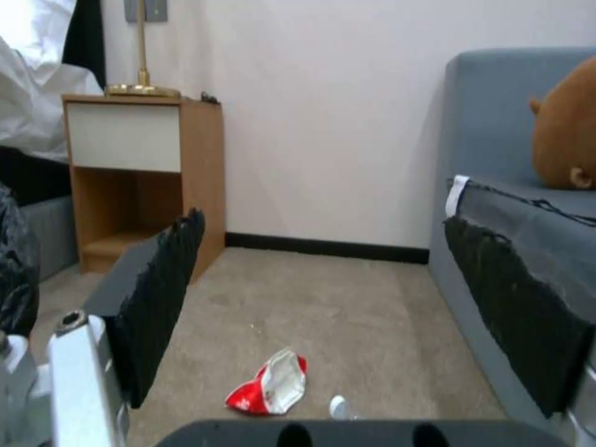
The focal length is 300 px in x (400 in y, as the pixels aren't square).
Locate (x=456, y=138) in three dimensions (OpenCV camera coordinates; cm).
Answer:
(50.4, -20.8, 97.1)

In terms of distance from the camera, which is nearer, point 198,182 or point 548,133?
point 548,133

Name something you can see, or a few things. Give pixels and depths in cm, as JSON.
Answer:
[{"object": "wrapper", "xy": [270, 388], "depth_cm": 57.7}]

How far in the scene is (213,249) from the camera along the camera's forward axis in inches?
45.65

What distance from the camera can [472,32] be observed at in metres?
1.048

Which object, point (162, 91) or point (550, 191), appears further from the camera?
point (162, 91)

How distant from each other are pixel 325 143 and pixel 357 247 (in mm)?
340

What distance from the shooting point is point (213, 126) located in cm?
112.2

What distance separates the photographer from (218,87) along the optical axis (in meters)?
1.209

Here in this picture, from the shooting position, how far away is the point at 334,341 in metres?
0.775

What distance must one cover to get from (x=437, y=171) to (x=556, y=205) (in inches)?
26.64

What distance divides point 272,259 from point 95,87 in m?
0.868

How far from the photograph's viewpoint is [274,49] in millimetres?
1156

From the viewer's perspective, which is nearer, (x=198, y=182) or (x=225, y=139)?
(x=198, y=182)

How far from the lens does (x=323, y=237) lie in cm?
125.0

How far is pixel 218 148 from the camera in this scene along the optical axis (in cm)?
116.8

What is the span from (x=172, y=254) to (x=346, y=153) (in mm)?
1126

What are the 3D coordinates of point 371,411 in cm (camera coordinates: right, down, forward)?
(14.0, 27.2, 58.6)
